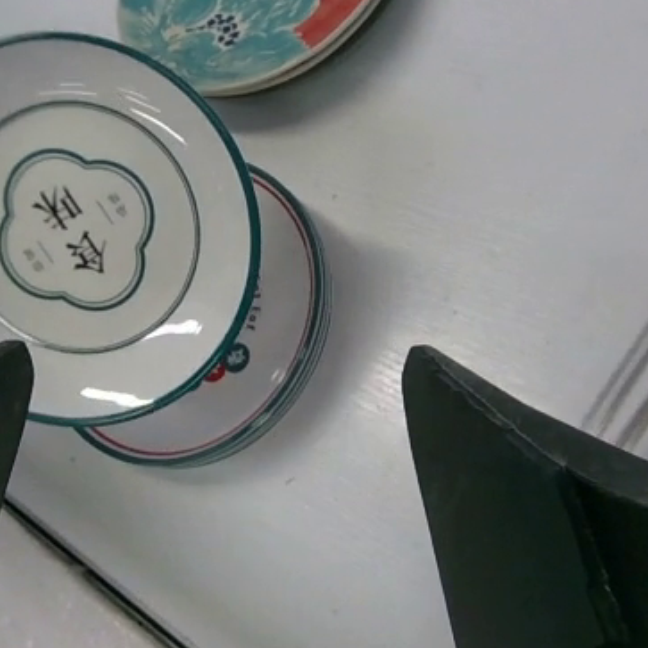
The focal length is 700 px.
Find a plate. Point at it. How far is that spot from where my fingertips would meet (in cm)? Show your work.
Where the fingertips would meet: at (213, 361), depth ≈ 14.9 cm
Plate: at (95, 186), depth ≈ 35.0 cm
Forward = object depth - fingertip depth = 35.0 - 14.9 = 20.1 cm
Right of the fingertips ≈ -6.7 cm
Down from the fingertips ≈ -6.2 cm
Total distance = sqrt(forward^2 + right^2 + down^2) = sqrt(20.1^2 + (-6.7)^2 + (-6.2)^2) = 22.1 cm
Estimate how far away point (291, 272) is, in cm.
41.7
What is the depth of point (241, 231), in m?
0.331
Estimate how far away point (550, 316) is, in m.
0.369
